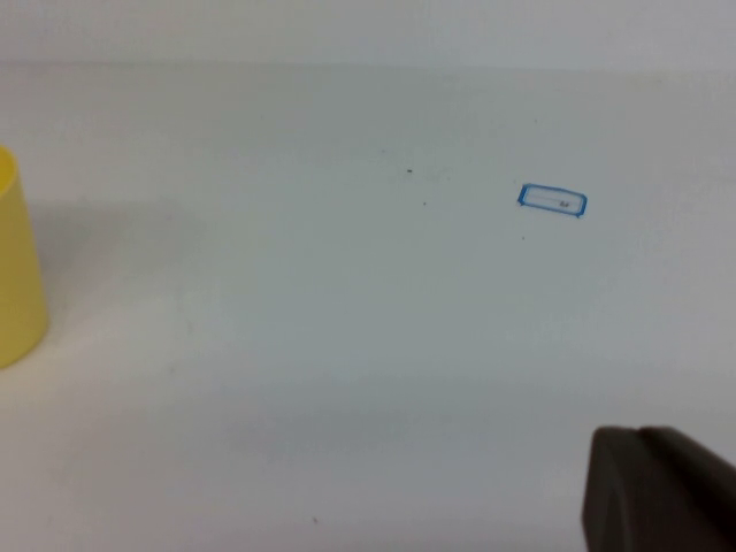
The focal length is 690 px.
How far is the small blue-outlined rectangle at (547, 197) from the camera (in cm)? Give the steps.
Actual span ≈ 3.6 cm
Edges: (521, 192), (586, 206)
Span in pixels = √((586 − 521)² + (206 − 192)²) = 66 px
Distance from the camera = focal length × actual span / span in pixels = 690 × 3.6 / 66 = 37.6 cm
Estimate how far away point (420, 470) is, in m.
0.269
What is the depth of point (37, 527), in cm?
24.8
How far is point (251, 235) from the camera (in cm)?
36.6
